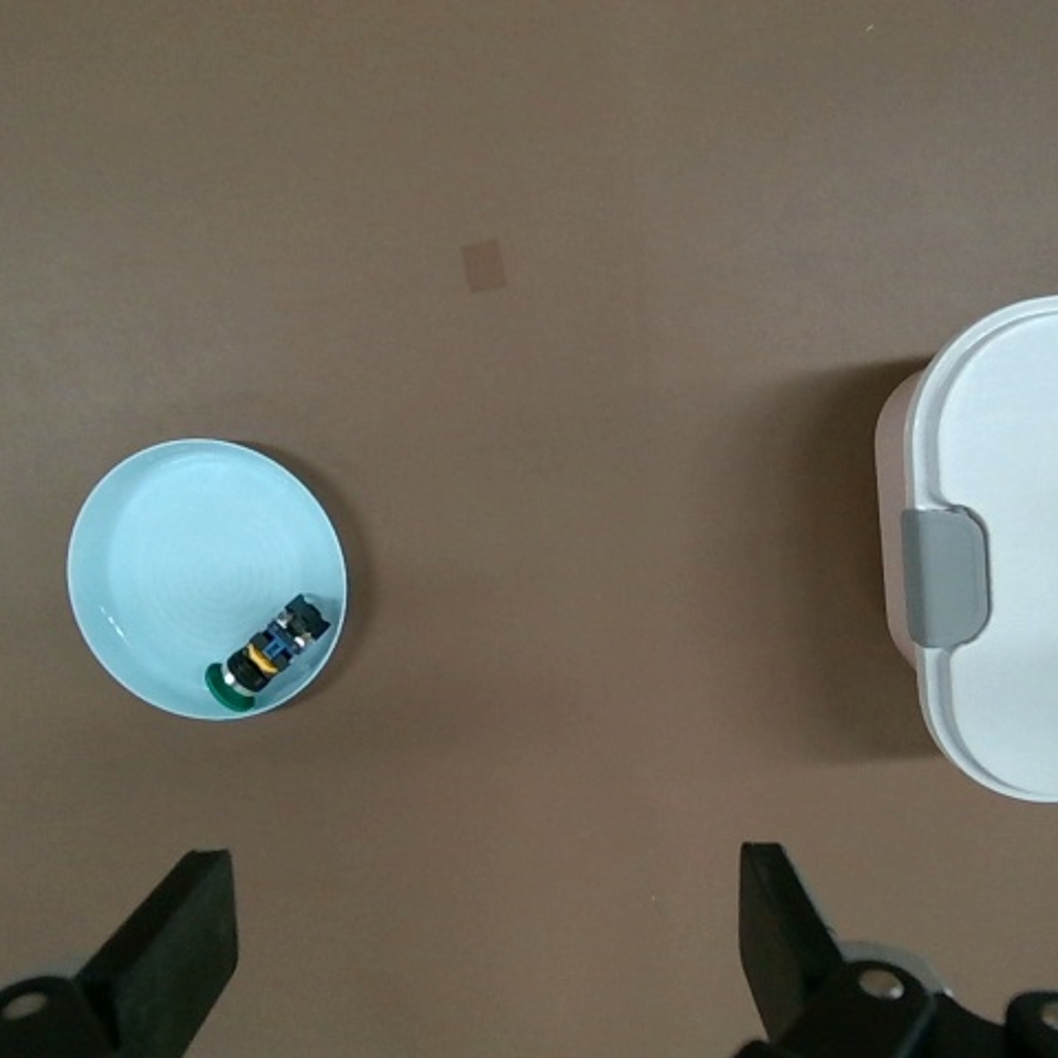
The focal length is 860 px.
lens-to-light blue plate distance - 22.1 inches
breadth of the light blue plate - 7.2 inches
